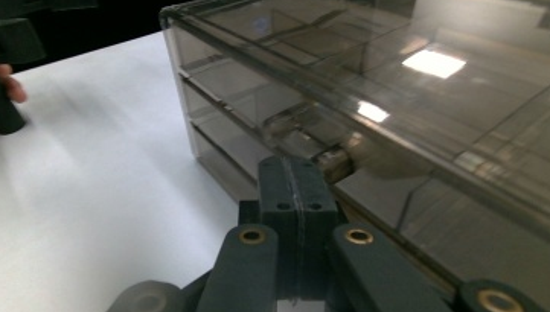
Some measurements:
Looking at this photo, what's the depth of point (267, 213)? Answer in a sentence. From the lens, point (267, 213) is about 7.9 centimetres away.
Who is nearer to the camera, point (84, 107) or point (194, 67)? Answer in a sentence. Of the two, point (84, 107) and point (194, 67), the one nearest the camera is point (194, 67).
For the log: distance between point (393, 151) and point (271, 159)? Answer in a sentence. A string stretched from point (393, 151) to point (271, 159) would measure 4.1 centimetres.
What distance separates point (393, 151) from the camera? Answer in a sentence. Along the camera's viewing axis, point (393, 151) is 7.5 centimetres out.
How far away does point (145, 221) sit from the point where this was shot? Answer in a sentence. The photo places point (145, 221) at a depth of 19.8 centimetres.
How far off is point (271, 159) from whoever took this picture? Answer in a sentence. The range from the camera to point (271, 159) is 10.5 centimetres.
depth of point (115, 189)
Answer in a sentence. Point (115, 189) is at a depth of 21.9 centimetres.
